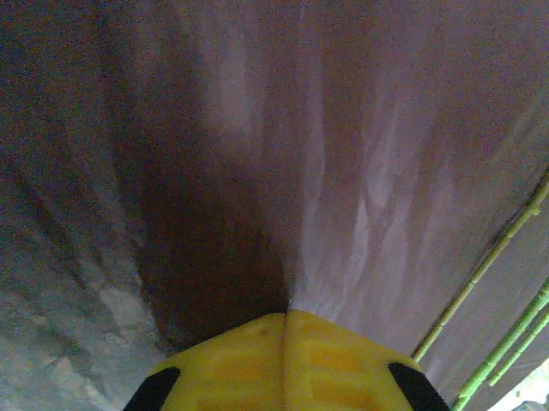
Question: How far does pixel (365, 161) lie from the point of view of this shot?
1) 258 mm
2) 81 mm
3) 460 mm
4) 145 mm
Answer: 2) 81 mm

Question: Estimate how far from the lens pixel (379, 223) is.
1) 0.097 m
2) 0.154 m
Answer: 1) 0.097 m

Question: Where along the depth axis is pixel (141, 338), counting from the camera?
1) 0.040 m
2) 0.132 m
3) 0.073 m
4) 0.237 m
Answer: 3) 0.073 m

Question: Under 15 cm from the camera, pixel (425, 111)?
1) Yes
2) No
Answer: 1) Yes

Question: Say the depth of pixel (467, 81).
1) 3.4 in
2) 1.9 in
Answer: 1) 3.4 in

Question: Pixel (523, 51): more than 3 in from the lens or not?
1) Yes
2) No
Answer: 1) Yes

